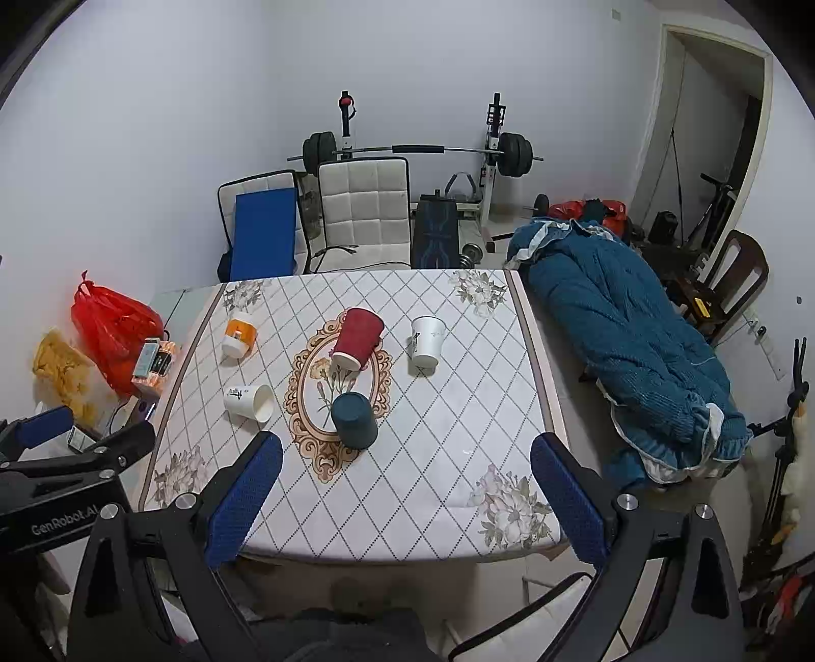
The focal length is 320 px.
is the red cup at (x=360, y=332) over 15 centimeters wide
(yes/no) -> no
depth from camera for the dark teal cup at (x=352, y=414) -> 45.9 centimeters
In this image, which is closer: the white cup at (x=244, y=401) or the red cup at (x=360, y=332)? -> the white cup
Kindly provide the distance between the blue quilt at (x=666, y=385) and the white cup at (x=244, y=401). -> 129.7 centimeters
